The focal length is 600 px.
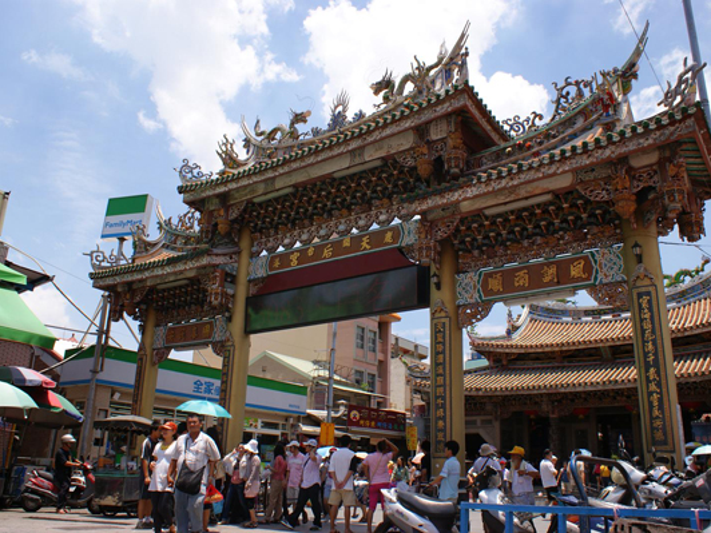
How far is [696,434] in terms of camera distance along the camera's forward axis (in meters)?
19.2

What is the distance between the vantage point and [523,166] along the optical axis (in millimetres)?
10001

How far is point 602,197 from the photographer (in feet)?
31.7

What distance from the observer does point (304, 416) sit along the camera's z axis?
97.0ft

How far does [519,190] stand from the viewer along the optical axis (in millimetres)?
10243

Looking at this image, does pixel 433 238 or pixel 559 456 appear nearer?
pixel 433 238

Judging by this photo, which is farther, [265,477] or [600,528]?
[265,477]

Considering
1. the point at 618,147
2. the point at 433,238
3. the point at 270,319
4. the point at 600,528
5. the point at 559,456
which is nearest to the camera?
the point at 600,528

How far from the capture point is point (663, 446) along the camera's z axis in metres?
8.64

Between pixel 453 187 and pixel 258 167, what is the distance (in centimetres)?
511

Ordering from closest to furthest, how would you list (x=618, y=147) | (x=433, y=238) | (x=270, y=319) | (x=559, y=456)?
1. (x=618, y=147)
2. (x=433, y=238)
3. (x=270, y=319)
4. (x=559, y=456)

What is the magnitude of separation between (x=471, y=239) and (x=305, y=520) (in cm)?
621

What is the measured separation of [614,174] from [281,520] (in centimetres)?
861

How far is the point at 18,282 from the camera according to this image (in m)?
15.2

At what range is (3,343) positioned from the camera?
17.2 m

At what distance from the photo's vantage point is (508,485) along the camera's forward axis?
9539mm

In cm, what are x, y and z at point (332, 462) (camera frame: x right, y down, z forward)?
(-37, 314, 966)

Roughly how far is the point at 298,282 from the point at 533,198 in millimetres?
5748

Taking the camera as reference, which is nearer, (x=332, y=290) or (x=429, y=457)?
(x=429, y=457)

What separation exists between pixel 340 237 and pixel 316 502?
5.51m

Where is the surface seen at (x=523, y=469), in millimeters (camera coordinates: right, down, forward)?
(2507, 3036, 8983)

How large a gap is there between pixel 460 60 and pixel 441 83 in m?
0.55

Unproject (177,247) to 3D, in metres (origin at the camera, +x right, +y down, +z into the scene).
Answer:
(-4.69, -0.49, 15.99)
